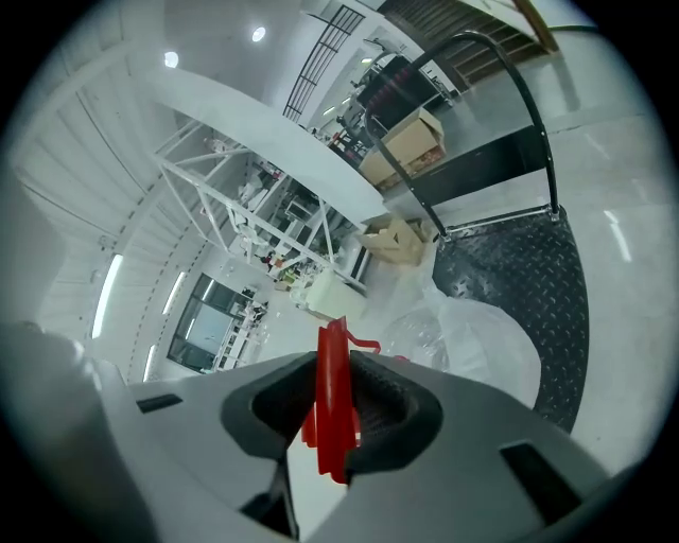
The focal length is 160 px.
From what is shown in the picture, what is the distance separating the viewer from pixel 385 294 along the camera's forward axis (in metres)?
1.118

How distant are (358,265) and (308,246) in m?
0.463

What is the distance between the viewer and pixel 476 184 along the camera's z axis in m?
0.393

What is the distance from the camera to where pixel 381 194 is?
1247 millimetres

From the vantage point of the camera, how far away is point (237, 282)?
492.9 cm

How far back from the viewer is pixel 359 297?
46.95 inches

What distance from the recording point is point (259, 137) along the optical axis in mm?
799

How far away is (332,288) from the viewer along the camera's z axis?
42.61 inches

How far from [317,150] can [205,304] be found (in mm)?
5958

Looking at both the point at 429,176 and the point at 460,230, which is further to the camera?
the point at 460,230

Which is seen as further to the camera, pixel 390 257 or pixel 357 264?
pixel 357 264

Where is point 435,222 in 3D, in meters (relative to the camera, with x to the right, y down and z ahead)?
(0.438, -0.239, 0.631)

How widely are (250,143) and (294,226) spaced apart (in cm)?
67.3

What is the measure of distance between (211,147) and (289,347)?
235.5cm

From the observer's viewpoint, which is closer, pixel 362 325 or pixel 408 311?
pixel 408 311

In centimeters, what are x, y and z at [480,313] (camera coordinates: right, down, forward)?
(49.9, 13.1, 44.4)

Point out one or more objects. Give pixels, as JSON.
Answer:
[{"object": "handle", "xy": [331, 408]}, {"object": "cart", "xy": [530, 277]}]

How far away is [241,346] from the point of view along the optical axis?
4197 mm
